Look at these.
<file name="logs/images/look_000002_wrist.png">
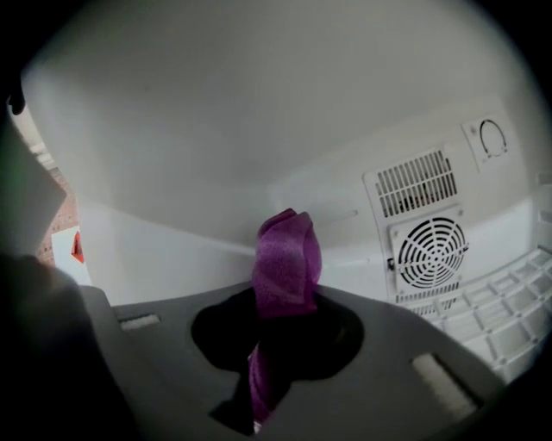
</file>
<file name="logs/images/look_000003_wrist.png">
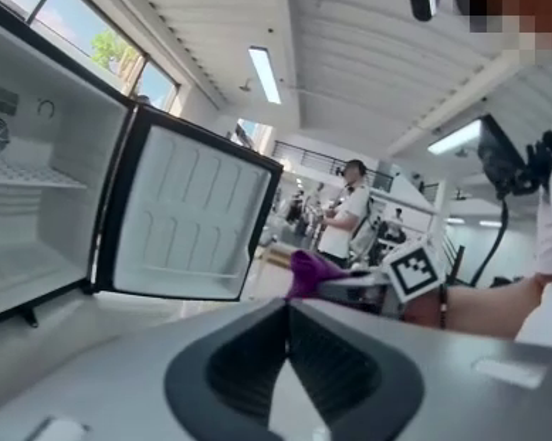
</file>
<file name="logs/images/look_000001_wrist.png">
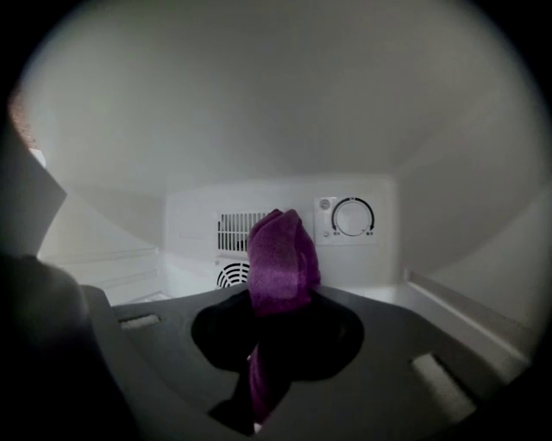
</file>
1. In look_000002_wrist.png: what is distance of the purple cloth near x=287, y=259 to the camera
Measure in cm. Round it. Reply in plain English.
9 cm from the camera.
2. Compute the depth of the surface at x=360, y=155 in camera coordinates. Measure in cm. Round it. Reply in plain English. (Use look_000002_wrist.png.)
Approximately 10 cm.
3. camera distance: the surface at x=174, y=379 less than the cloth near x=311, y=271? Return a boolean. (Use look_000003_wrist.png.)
True
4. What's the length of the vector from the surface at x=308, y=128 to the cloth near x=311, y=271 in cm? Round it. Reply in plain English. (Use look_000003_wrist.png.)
Approximately 394 cm.
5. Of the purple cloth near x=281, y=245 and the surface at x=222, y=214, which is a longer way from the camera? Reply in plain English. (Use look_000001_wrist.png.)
The surface at x=222, y=214 is farther.
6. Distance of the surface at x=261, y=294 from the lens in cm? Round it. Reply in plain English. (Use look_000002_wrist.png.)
It's about 8 cm away.
